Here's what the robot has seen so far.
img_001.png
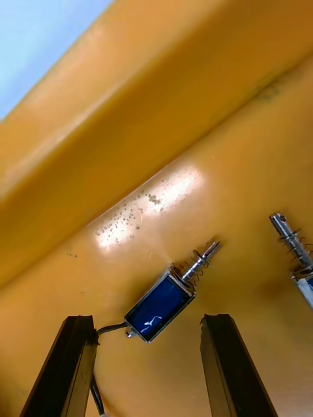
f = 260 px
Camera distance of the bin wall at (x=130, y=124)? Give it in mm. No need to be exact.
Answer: 63
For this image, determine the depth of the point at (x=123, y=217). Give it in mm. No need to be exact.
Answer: 122
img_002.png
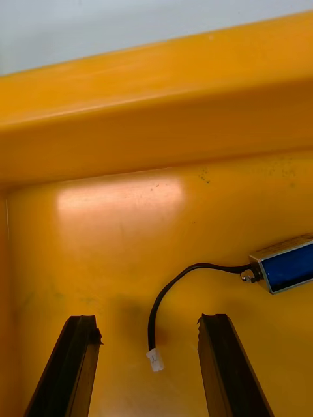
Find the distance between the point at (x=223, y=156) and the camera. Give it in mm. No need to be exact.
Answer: 116
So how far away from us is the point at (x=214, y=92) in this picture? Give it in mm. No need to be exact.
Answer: 61
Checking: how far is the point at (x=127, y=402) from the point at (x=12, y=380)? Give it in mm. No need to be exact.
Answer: 61
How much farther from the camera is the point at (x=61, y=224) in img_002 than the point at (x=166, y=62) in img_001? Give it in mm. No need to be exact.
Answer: 85
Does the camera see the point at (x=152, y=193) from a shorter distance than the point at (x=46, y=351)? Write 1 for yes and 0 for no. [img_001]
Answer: 1
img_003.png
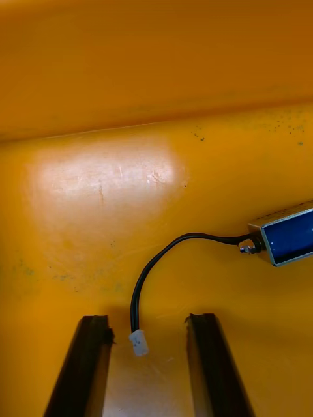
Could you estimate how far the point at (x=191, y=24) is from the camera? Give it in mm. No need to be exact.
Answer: 55
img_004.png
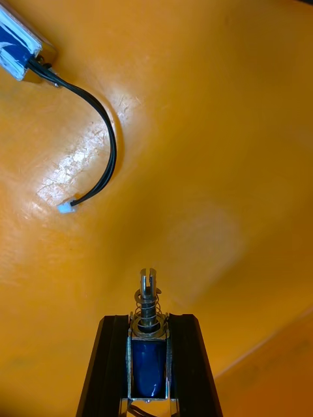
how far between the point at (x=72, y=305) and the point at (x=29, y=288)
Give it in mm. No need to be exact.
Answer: 24
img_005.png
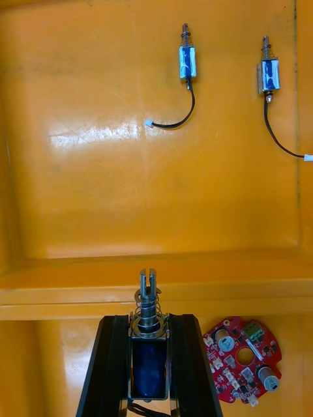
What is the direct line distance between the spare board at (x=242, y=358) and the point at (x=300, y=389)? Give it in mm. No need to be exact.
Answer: 74
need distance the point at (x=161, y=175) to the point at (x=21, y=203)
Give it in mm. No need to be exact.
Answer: 159
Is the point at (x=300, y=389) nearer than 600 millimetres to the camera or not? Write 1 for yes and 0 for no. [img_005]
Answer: 1
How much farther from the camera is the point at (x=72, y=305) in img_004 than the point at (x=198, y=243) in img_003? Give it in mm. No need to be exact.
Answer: 34
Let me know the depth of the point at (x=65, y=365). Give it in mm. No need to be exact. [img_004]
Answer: 155
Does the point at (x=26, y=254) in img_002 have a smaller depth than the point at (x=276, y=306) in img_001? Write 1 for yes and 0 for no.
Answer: 0
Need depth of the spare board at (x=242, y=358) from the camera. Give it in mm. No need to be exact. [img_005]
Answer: 275
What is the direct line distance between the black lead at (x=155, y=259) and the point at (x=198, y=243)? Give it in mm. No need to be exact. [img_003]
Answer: 19
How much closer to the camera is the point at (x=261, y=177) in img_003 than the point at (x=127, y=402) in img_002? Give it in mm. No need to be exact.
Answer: 23
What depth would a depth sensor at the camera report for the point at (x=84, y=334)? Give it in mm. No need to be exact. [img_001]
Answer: 92
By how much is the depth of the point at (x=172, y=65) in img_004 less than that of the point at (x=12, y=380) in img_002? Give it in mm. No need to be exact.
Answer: 33
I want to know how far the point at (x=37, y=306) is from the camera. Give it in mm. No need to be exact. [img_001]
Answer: 143
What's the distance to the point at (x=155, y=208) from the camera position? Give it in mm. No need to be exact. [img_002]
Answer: 127
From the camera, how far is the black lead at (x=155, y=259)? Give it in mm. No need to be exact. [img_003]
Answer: 107
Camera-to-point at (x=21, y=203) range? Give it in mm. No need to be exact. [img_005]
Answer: 285
